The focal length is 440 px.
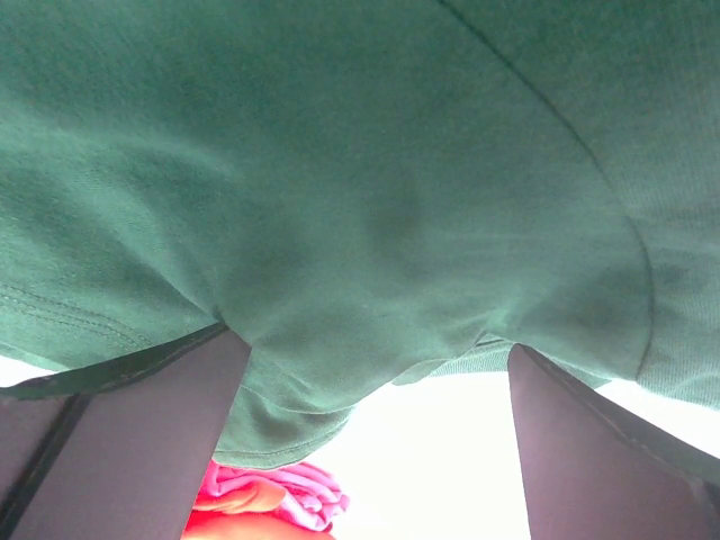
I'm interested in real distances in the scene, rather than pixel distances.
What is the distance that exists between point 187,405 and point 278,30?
3.33 inches

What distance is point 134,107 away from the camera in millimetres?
88

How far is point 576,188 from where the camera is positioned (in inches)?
3.99

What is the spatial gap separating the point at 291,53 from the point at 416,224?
5.0 centimetres

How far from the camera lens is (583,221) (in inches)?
4.25

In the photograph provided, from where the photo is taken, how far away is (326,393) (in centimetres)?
15.3

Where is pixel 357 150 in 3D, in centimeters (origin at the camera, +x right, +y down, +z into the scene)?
(-0.1, -3.2, 9.9)

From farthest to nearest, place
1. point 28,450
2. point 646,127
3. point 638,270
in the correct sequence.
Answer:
point 638,270
point 646,127
point 28,450

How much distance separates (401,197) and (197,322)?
79mm

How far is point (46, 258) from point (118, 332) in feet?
0.114

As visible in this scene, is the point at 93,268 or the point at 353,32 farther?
the point at 93,268

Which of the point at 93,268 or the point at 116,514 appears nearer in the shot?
the point at 116,514

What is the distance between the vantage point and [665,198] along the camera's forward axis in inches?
3.90

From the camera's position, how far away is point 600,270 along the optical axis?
0.120 m

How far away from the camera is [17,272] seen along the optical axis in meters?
0.122

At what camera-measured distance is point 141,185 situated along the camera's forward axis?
106 mm

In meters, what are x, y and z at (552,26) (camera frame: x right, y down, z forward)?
(0.035, -0.048, 0.077)

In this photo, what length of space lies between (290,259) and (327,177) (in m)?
0.028

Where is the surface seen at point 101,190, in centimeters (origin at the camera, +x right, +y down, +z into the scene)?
(-6.5, -2.4, 10.6)

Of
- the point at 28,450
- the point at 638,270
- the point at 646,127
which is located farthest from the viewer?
the point at 638,270

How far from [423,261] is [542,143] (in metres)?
0.042

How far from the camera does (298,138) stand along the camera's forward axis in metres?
0.097

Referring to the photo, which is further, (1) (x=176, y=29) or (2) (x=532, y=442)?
(2) (x=532, y=442)
